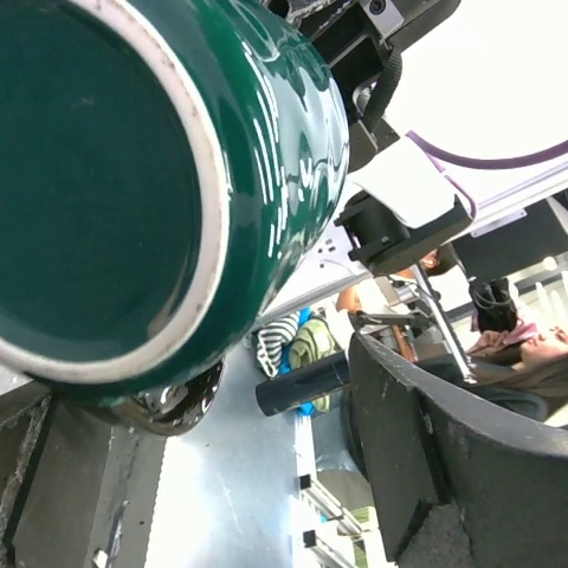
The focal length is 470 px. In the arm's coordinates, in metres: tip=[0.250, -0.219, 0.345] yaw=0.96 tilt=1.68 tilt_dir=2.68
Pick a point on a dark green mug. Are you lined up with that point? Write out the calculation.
Dark green mug: pixel (109, 174)
Going straight down, the gripper lands: left of the image
Error right in the image ≈ -0.072 m (as if seen from straight overhead; perspective puts the point's pixel right of the landing spot)
Error up in the image ≈ -0.033 m
Image right, in the arm's axes = (cos(yaw), sin(yaw)) = (cos(0.96), sin(0.96)) = (0.574, 0.819)
Image up, in the arm's axes = (-sin(yaw), cos(yaw)) = (-0.819, 0.574)
Move = error right × image right + error up × image up = -0.072 × (0.574, 0.819) + (-0.033) × (-0.819, 0.574) = (-0.014, -0.078) m
Goal = tip + move = (0.250, -0.219) + (-0.014, -0.078) = (0.236, -0.297) m
Distance to move = √((-0.014)² + (-0.078)²) = 0.079 m
Lined up (within 0.02 m)? 0.079 ≥ 0.02, so no
